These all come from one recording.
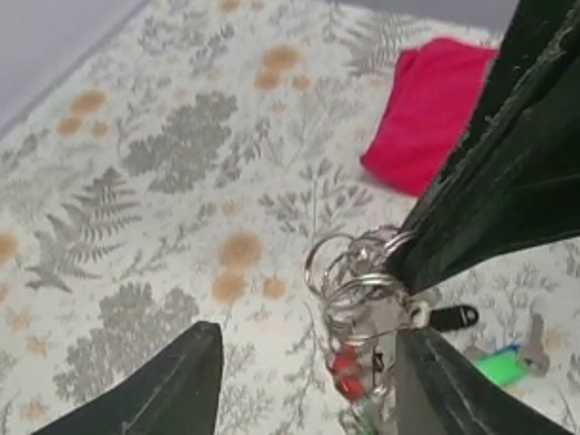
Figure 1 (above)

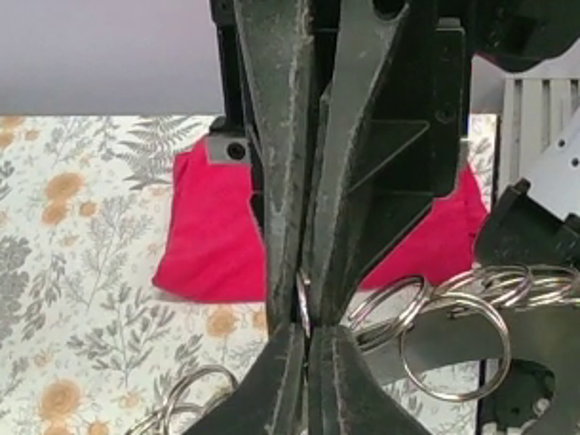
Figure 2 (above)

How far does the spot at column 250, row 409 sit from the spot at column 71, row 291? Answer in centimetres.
About 69.1 cm
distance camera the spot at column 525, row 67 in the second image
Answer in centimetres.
About 32.0 cm
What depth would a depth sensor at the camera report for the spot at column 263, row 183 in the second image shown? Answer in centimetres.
About 17.7 cm
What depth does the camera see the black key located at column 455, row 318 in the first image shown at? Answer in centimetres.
About 56.6 cm
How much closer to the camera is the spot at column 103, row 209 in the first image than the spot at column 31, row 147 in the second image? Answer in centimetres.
20.2 cm
